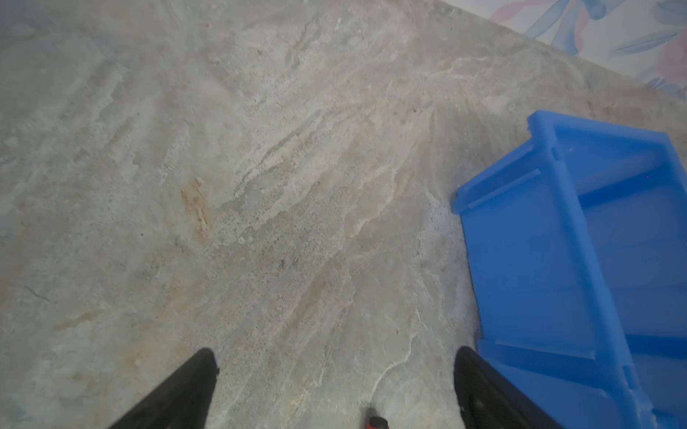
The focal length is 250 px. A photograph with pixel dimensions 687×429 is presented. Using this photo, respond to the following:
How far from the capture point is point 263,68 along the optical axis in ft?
0.918

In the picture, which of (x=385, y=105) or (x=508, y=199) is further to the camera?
(x=385, y=105)

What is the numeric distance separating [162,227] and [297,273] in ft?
0.391

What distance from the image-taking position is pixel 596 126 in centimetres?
20.9

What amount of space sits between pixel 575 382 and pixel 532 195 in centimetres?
12.0

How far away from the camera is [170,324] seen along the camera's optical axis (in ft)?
0.611

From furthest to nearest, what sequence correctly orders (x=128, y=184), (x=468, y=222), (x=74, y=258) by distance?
(x=468, y=222) → (x=128, y=184) → (x=74, y=258)

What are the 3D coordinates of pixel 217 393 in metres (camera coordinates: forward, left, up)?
(0.181, 0.095, -0.126)

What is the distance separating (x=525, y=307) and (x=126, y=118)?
1.245 feet

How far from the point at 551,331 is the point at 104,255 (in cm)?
33.9

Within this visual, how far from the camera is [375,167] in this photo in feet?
0.909

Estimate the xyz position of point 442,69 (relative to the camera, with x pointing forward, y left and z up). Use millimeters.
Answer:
(357, -139, 192)

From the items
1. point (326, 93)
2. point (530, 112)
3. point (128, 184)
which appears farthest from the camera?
point (530, 112)

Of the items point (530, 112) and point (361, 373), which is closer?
point (361, 373)

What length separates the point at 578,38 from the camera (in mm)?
451

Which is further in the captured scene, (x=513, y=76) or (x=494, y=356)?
(x=513, y=76)

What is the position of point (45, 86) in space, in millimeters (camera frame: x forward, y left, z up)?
(215, 268, 107)

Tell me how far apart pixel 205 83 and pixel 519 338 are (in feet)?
1.206

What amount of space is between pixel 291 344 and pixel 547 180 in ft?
0.758

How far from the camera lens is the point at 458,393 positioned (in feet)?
0.300

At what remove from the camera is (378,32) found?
34.7 centimetres

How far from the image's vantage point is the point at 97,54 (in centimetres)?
23.6

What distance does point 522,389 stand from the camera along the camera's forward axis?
19.8 cm
